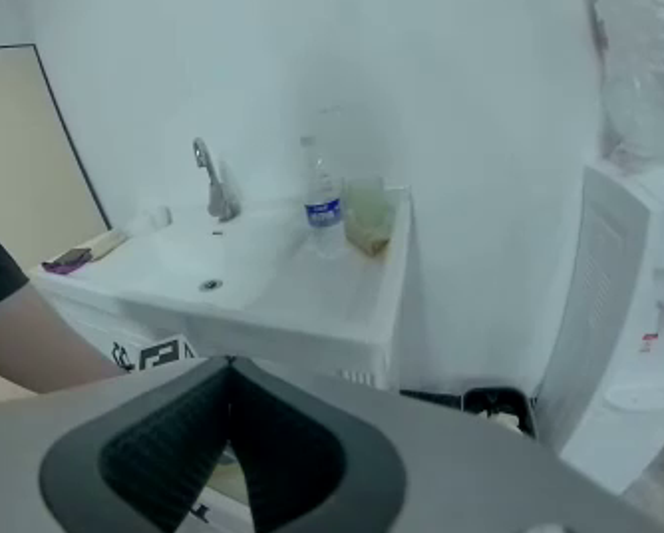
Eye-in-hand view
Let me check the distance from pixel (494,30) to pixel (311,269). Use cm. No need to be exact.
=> Just about 62 centimeters.
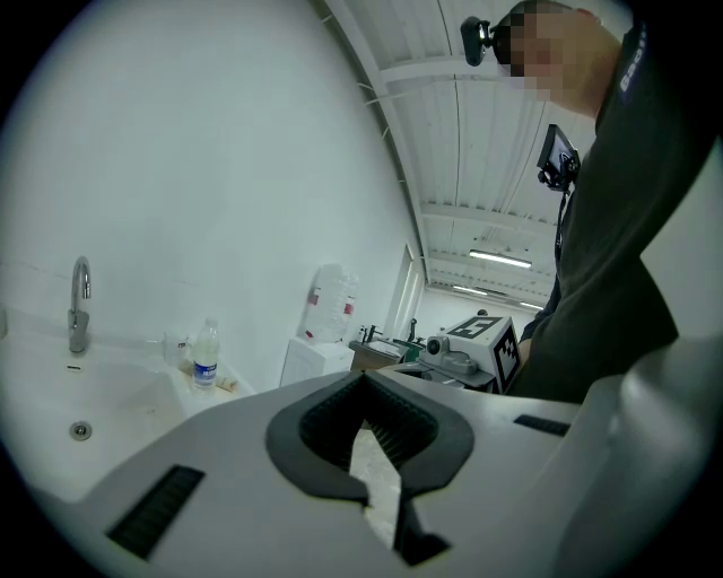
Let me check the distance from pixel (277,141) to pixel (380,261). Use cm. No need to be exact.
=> Just about 145 centimeters.
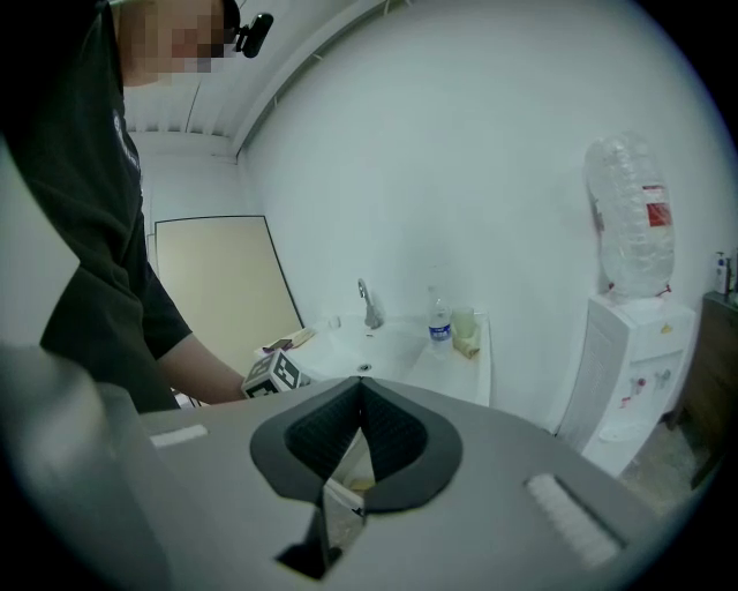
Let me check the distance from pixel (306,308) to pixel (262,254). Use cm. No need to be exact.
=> Just about 59 centimeters.
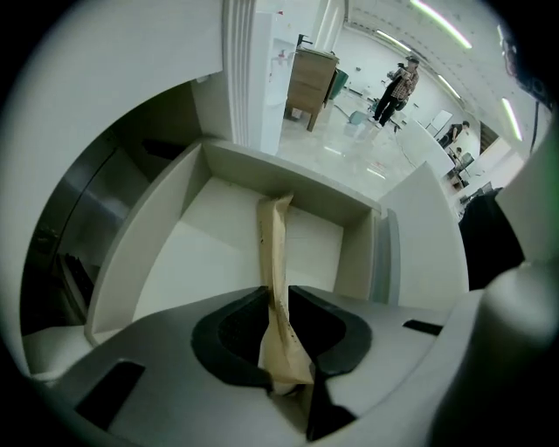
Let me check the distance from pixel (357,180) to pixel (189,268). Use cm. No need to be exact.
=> Just about 128 centimeters.
